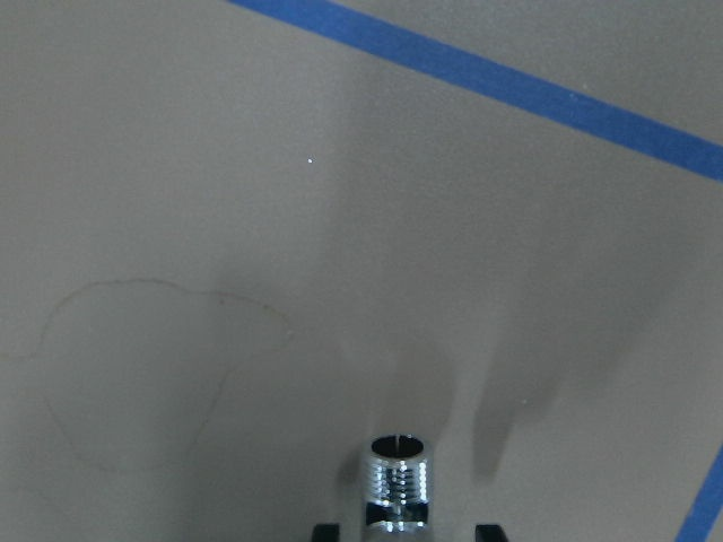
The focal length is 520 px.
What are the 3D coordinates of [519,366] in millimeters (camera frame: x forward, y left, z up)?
(169, -51, -31)

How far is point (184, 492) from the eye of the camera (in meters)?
0.18

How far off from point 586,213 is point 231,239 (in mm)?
111

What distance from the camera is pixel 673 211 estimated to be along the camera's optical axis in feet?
0.53

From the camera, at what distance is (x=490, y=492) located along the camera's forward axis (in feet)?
0.58

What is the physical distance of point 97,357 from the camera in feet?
0.56

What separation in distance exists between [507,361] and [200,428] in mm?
103

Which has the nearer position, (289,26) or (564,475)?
(289,26)

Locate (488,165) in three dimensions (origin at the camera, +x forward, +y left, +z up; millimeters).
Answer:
(159, -39, 32)

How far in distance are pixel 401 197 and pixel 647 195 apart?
0.07 metres

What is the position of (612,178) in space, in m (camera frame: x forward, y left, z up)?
(0.160, -0.077, 0.028)

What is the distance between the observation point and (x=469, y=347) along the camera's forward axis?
16.8cm

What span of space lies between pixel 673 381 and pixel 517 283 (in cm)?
6.1

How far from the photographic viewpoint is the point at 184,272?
0.545ft

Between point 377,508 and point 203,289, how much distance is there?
0.275 feet

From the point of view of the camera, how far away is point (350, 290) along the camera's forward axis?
16.6cm

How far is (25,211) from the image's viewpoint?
0.537 ft

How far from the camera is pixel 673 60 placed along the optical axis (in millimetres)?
154

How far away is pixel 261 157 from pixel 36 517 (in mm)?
146
